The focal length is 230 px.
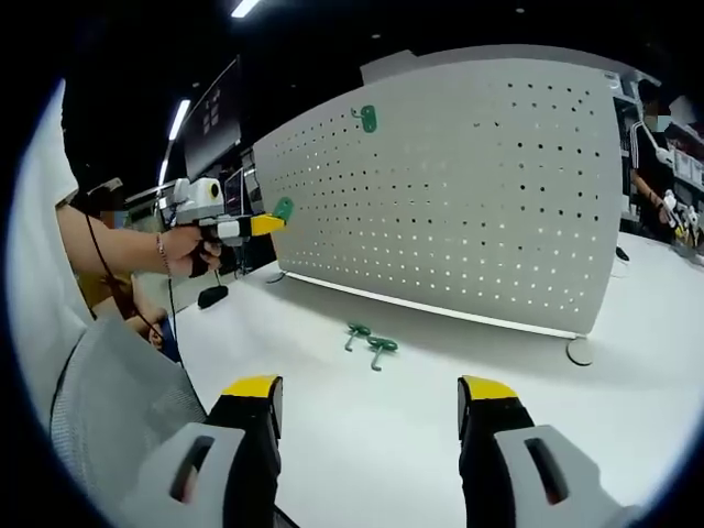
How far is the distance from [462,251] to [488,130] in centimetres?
16.9

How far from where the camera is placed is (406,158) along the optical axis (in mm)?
295

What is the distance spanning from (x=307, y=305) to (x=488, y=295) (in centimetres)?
33.8

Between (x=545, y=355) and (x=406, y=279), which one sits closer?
(x=545, y=355)

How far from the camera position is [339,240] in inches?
17.37

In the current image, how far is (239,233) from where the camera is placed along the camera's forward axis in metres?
0.291

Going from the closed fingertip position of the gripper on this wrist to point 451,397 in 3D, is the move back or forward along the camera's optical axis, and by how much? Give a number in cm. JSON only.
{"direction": "forward", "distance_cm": 9.2}

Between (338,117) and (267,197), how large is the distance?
0.991 ft

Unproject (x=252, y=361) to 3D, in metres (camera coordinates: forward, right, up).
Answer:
(0.315, -0.178, -0.143)

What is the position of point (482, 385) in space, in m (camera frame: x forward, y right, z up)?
(0.082, 0.050, -0.049)

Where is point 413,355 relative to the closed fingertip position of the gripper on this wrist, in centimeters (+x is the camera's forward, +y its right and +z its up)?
(16.6, 5.2, -5.9)

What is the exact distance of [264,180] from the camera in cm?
51.7

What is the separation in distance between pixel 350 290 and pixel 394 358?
0.215 meters

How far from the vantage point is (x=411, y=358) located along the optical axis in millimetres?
289

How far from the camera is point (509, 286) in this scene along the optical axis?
0.278 meters

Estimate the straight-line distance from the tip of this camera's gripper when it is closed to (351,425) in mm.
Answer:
137

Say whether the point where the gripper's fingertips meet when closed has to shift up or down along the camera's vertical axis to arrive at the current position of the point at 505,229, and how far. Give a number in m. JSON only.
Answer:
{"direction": "up", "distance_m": 0.108}

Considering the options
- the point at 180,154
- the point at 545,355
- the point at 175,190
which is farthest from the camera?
the point at 180,154

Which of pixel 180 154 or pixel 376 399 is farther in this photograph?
pixel 180 154

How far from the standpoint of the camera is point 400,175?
0.311 m

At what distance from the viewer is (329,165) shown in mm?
379

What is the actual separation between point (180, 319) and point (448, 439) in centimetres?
63.7

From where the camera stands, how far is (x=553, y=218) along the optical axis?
0.680ft

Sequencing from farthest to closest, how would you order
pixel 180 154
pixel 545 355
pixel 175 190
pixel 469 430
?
pixel 180 154, pixel 175 190, pixel 545 355, pixel 469 430

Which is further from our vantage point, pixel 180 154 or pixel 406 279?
pixel 180 154

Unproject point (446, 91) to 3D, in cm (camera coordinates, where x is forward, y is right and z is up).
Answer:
(21.7, 10.2, 22.6)

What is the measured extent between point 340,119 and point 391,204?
170mm
